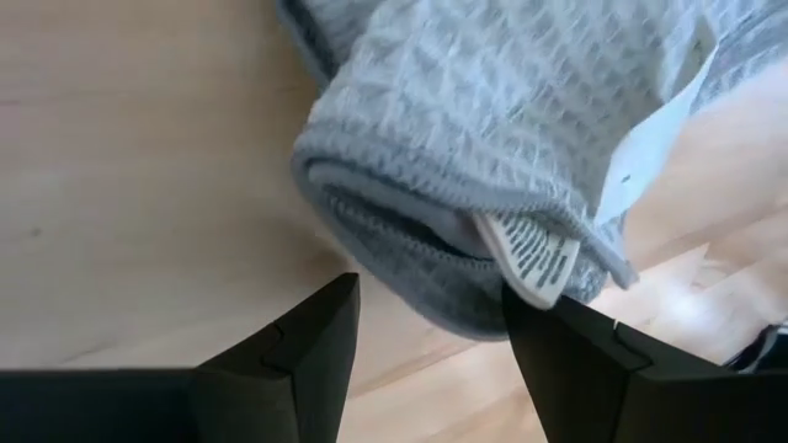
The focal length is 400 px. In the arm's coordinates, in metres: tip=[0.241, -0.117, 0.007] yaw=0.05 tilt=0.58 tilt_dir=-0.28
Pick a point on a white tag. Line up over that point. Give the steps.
White tag: at (532, 251)
Where the gripper would land: (433, 295)
Offset right in the picture ≈ 0.007 m
Offset up in the picture ≈ 0.025 m
Picture right, in the arm's axes = (cos(yaw), sin(yaw)) = (cos(0.05), sin(0.05)) = (0.999, 0.050)
Picture up, in the arm's axes = (-sin(yaw), cos(yaw)) = (-0.050, 0.999)
Move = offset right × picture right + offset up × picture up = 0.007 × (0.999, 0.050) + 0.025 × (-0.050, 0.999) = (0.006, 0.025) m
Target = tip + move = (0.241, -0.117) + (0.006, 0.025) = (0.247, -0.092) m
Distance to move = √(0.006² + 0.025²) = 0.026 m
Lined up before moving (within 0.02 m)? 0.026 ≥ 0.02, so no
